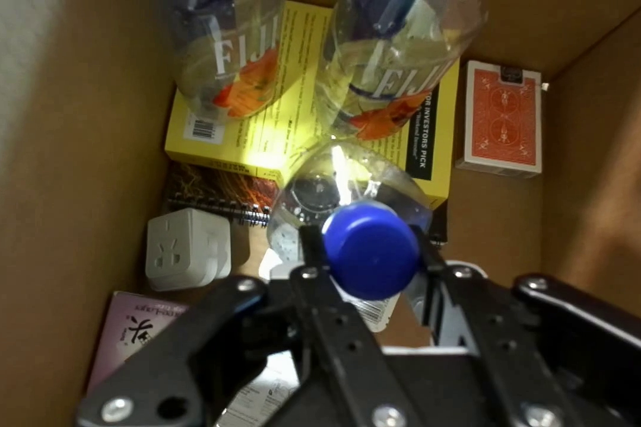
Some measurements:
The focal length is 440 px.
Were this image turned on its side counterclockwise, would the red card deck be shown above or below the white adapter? Above.
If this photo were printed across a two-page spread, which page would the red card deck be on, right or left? Right.
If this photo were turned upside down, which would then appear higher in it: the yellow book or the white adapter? The white adapter.
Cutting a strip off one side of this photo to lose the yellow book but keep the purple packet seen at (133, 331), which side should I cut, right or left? Right.
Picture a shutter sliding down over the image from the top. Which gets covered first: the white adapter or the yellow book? The yellow book.
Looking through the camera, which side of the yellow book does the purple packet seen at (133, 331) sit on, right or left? Left.
